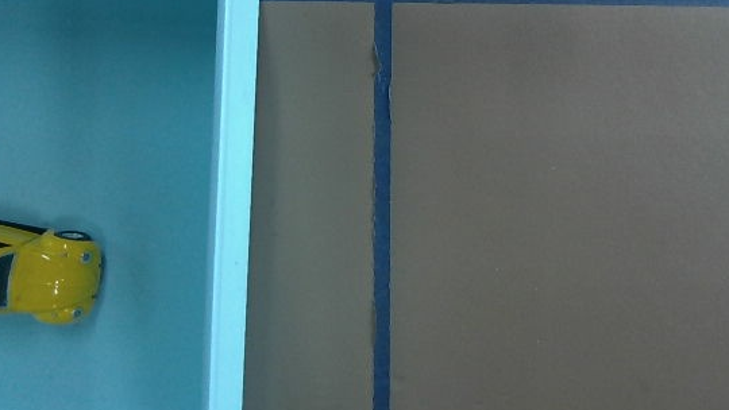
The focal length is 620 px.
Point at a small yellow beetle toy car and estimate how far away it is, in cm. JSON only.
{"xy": [42, 269], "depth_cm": 33.7}
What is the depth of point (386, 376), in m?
0.374
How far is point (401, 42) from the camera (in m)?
0.362
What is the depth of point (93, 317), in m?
0.361
